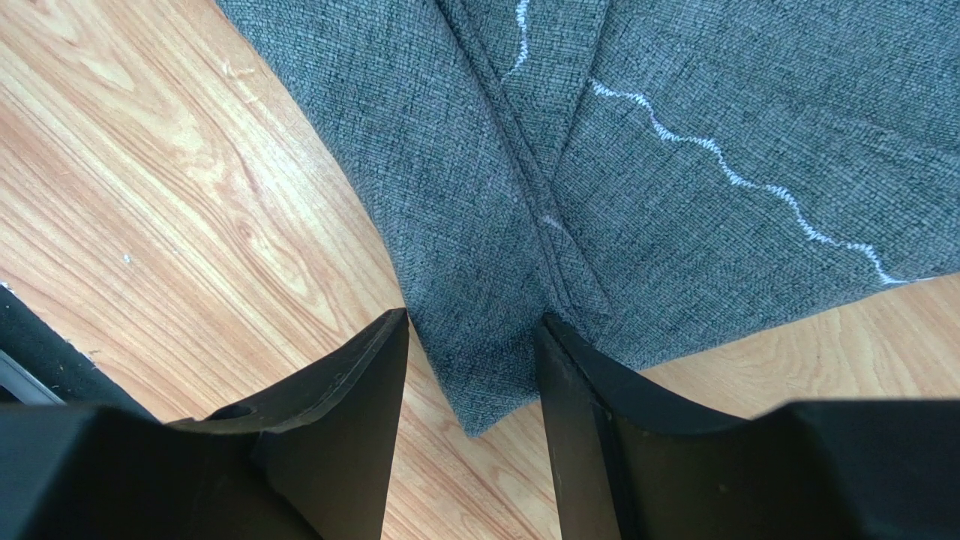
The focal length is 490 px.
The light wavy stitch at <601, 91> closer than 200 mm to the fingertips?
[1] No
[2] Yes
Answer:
2
